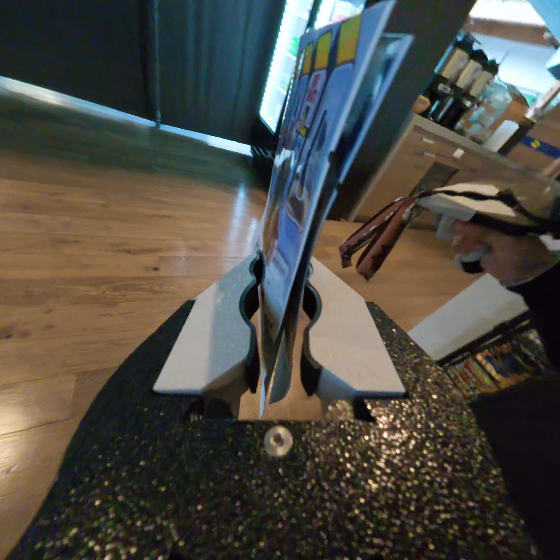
i need the depth for point (312, 304)
100 mm

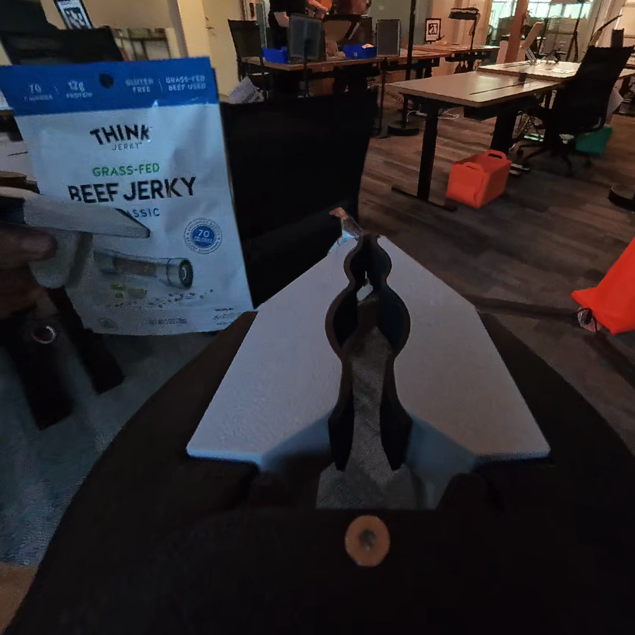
i need the depth for point (555, 304)
1776 mm

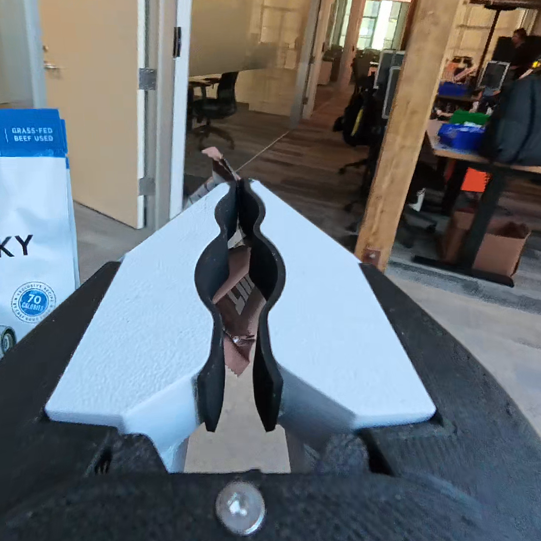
i need the depth for point (149, 416)
68 mm

